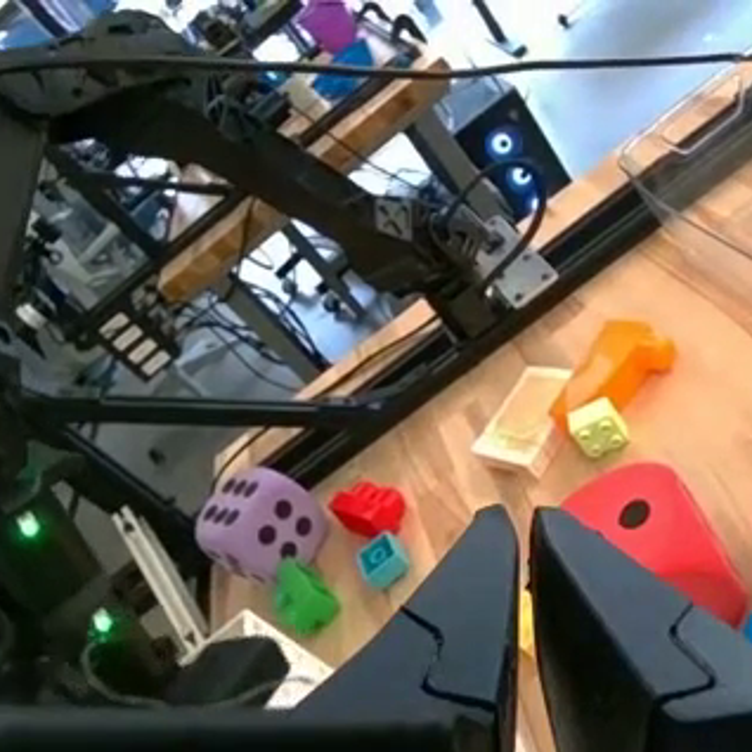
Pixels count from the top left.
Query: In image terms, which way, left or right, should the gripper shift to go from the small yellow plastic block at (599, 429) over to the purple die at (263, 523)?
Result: left
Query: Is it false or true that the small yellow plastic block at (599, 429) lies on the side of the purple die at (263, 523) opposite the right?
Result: false
